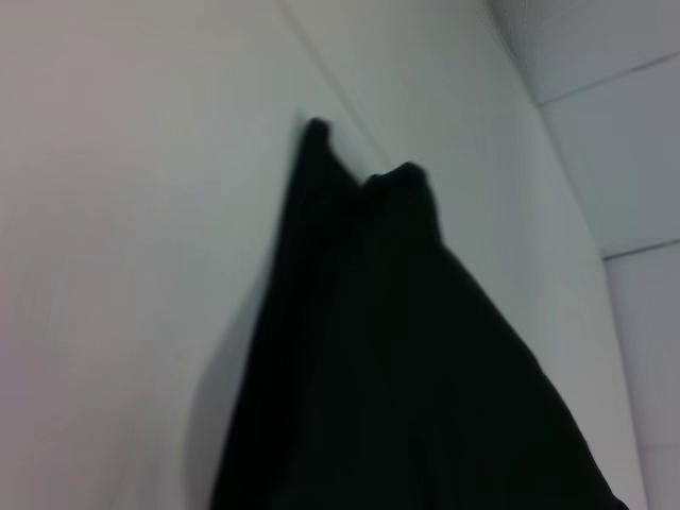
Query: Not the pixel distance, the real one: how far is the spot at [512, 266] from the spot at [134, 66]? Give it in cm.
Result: Approximately 46.9 centimetres.
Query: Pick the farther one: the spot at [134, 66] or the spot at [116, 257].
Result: It would be the spot at [134, 66].
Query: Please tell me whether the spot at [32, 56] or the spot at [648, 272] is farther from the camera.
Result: The spot at [648, 272], by depth.
